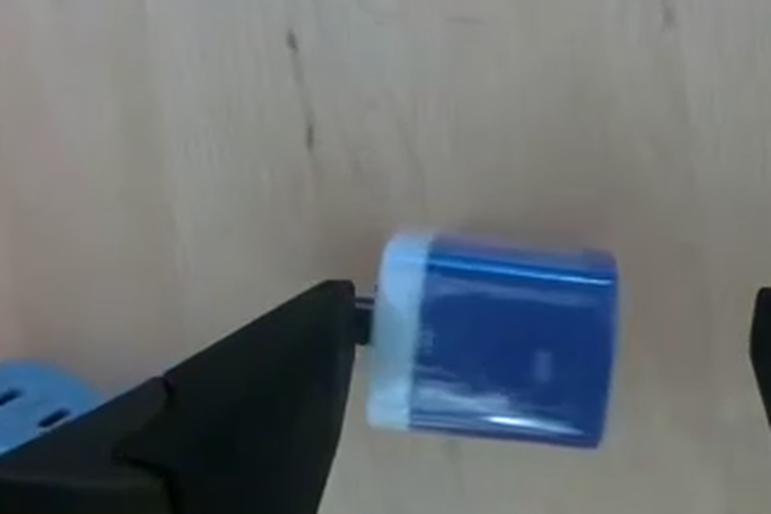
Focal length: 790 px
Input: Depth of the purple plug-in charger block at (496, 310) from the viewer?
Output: Roughly 11.1 cm from the viewpoint.
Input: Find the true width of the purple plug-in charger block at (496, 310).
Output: Around 3.5 cm across.
